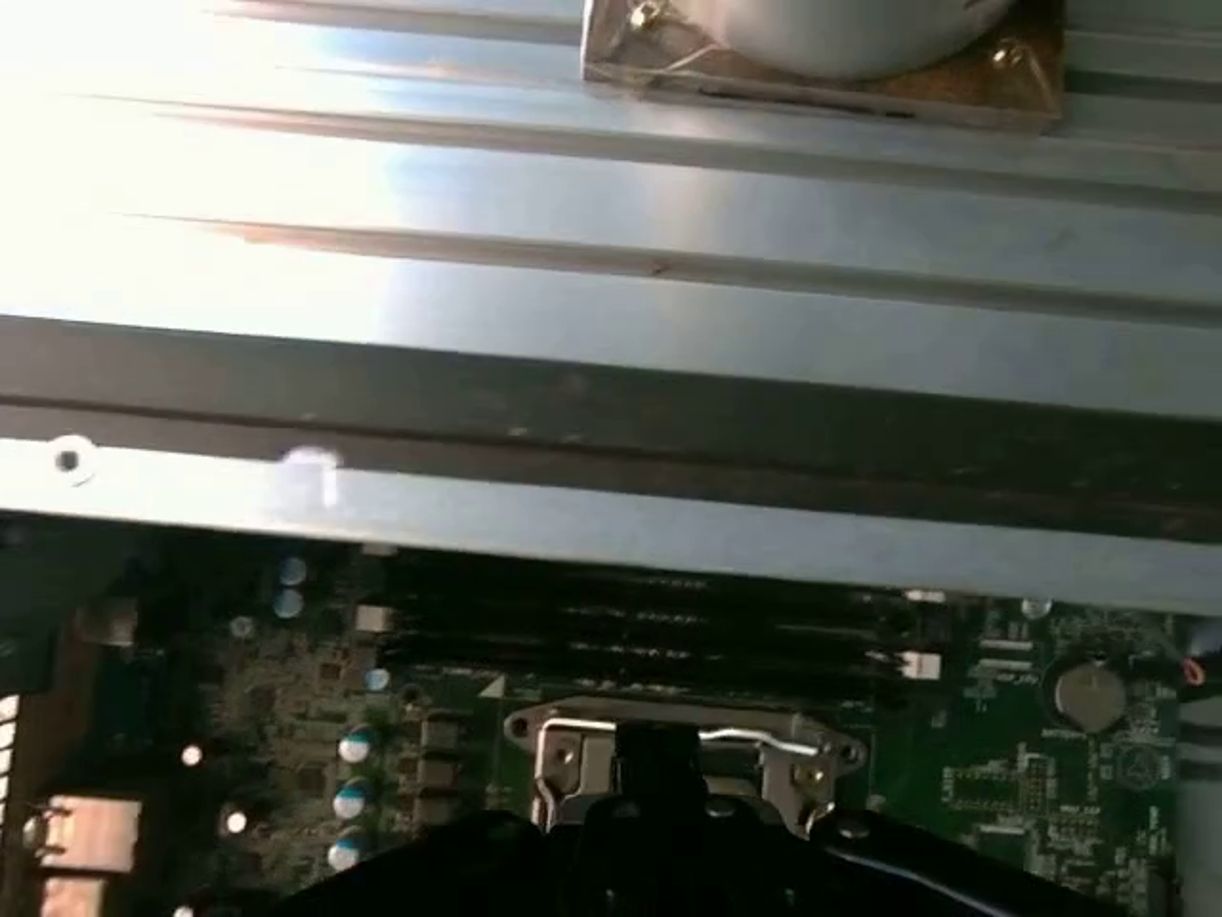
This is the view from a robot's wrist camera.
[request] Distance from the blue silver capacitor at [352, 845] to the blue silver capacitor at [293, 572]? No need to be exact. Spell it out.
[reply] Three inches
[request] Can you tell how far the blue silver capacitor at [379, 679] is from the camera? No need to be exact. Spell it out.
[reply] Eight inches
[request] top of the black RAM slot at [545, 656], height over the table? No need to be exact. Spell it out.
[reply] One inch
